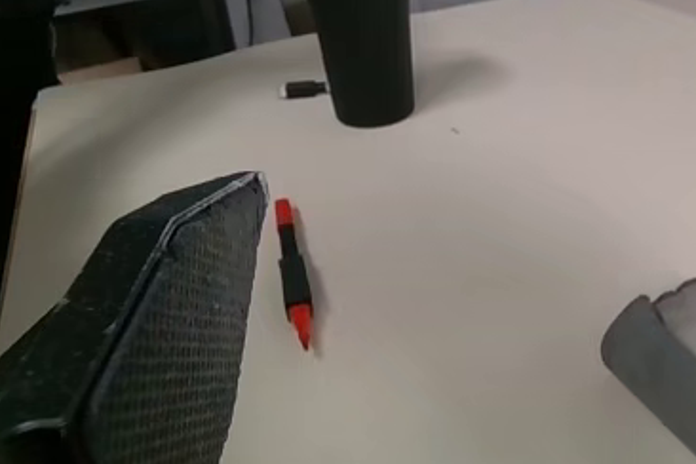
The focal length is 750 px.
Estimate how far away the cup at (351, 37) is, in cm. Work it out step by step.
True size ≈ 6.2 cm
Endpoints: (319, 38), (408, 37)
Apparent size = √((408 - 319)² + (38 - 37)²) = 89 px
Distance from the camera = focal length · true size / apparent size = 750 · 6.2 / 89 = 52.2 cm
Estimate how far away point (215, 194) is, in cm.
8.6
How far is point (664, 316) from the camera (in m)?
0.318
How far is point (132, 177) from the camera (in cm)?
50.9
